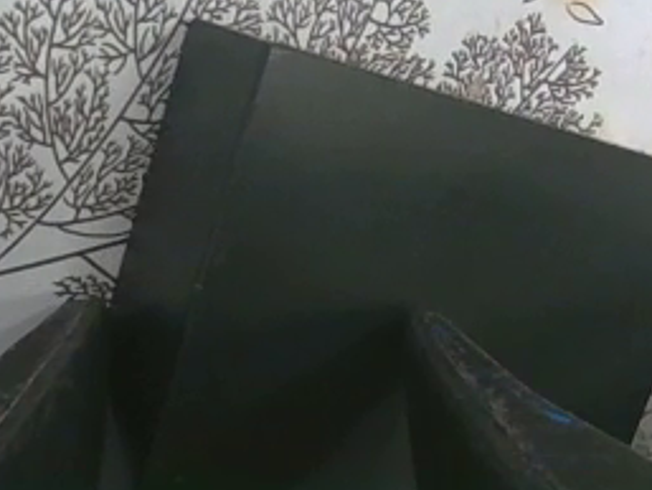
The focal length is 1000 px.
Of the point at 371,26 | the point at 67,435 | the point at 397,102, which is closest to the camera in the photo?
the point at 67,435

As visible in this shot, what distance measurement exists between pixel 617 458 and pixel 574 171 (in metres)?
0.07

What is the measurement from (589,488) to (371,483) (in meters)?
0.07

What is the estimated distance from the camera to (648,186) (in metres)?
0.17

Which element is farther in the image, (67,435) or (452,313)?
(452,313)

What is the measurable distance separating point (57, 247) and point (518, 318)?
0.07m

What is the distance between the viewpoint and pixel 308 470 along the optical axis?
0.482 feet

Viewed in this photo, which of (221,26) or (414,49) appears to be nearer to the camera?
(221,26)

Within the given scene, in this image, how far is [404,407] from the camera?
15.3 cm

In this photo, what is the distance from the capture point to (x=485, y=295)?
0.506 feet

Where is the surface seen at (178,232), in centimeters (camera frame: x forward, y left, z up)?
(13.6, 2.0, 0.2)

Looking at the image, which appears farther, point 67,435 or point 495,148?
point 495,148

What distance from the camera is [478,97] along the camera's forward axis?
6.99 inches

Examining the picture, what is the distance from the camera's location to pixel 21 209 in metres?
0.14

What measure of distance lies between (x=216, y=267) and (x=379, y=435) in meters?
0.04

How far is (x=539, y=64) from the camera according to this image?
0.18 m

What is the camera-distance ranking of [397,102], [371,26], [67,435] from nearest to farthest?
1. [67,435]
2. [397,102]
3. [371,26]

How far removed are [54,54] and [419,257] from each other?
0.195ft

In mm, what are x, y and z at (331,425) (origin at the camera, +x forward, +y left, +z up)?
(147, -1, -26)

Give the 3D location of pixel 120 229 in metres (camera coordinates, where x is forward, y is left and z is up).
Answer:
(0.150, 0.031, 0.002)

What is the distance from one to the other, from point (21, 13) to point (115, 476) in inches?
2.56

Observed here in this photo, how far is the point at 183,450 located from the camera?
135mm

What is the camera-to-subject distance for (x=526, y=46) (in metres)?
0.18
